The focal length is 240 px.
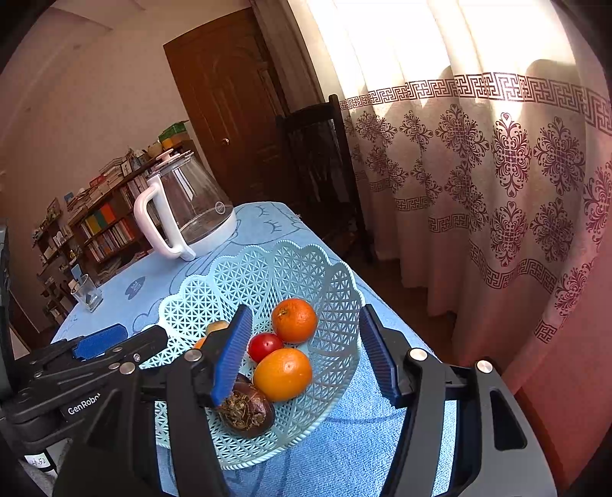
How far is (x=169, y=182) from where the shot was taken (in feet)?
1.181

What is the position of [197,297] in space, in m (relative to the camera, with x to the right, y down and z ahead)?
(-0.121, 0.053, 0.245)

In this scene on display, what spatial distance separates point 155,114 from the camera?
4.776 ft

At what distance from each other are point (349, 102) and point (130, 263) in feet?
7.706

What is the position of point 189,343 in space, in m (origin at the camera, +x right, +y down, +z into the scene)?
(-0.121, 0.098, 0.215)

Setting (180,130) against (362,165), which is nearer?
(362,165)

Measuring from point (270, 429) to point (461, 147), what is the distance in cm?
69.4

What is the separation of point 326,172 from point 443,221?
72.1 cm

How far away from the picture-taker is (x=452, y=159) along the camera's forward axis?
513 millimetres

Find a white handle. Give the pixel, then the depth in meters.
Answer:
(167,218), 0.360 meters

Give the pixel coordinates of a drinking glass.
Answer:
(87,293)

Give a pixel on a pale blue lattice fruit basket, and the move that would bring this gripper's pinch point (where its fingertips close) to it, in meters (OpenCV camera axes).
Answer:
(245, 279), offset (-0.066, -0.004, 0.126)

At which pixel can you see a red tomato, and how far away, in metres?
[265,346], 0.174 metres

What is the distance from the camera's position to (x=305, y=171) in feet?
4.087

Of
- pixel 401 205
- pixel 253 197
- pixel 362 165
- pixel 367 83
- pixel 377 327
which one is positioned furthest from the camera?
pixel 253 197

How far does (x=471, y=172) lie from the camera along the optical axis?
0.401 metres

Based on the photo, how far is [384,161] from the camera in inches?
37.14

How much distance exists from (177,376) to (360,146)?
3.451 feet

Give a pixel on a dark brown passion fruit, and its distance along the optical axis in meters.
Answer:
(247,409), 0.119 meters

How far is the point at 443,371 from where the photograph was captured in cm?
6.3

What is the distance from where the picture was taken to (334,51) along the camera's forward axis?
2.324 feet

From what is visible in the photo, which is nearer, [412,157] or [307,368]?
[307,368]
